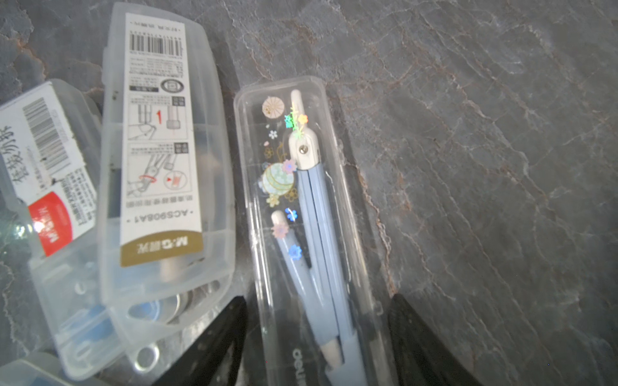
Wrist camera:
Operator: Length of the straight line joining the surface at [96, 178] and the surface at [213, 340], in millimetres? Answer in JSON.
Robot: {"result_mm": 87}
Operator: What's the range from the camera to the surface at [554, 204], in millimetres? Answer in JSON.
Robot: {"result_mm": 117}
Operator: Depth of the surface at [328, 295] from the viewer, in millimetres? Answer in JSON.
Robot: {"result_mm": 97}
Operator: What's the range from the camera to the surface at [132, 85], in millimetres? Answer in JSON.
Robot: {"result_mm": 99}
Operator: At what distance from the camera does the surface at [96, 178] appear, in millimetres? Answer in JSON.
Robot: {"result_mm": 99}
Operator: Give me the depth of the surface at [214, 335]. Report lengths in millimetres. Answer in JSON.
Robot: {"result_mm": 78}
